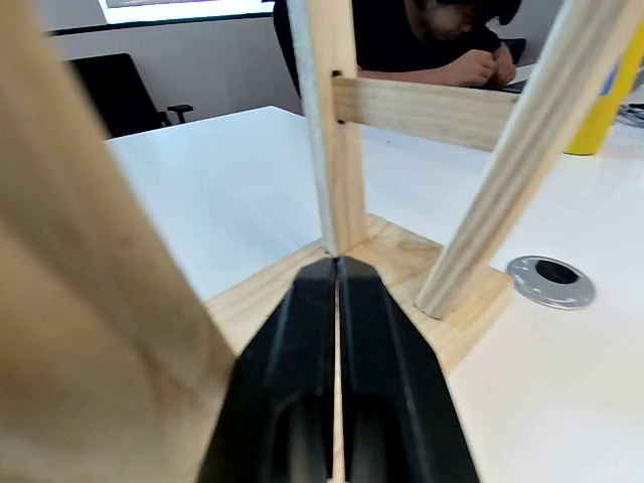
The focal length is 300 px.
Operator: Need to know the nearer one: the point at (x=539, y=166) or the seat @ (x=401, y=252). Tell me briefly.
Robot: Closer: the point at (x=539, y=166)
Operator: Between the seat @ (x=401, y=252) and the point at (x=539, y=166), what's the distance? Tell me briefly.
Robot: Estimated: 13.7 centimeters.
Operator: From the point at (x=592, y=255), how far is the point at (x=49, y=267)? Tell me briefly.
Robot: Roughly 34.2 centimeters.
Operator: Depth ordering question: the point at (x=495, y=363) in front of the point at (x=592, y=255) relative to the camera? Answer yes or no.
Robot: Yes.
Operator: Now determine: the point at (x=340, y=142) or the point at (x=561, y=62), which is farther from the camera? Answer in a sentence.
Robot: The point at (x=340, y=142) is deeper.
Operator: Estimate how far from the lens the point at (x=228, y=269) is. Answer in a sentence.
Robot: That's 27.5 centimeters.
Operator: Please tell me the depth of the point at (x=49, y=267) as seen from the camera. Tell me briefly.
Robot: Maybe 5.7 centimeters.
